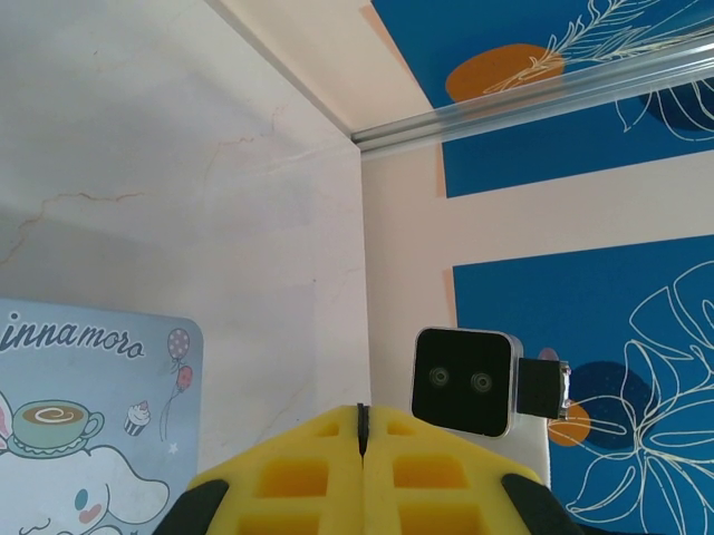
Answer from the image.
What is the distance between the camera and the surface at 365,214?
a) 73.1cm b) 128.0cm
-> a) 73.1cm
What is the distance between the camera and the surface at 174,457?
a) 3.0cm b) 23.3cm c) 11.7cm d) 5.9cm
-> b) 23.3cm
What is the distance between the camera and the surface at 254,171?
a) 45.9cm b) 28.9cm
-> a) 45.9cm
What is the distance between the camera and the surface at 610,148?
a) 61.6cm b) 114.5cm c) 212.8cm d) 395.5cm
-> a) 61.6cm
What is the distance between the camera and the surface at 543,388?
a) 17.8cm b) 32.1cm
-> a) 17.8cm
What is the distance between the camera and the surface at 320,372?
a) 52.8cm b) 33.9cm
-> a) 52.8cm
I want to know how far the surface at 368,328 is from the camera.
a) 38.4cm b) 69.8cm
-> b) 69.8cm
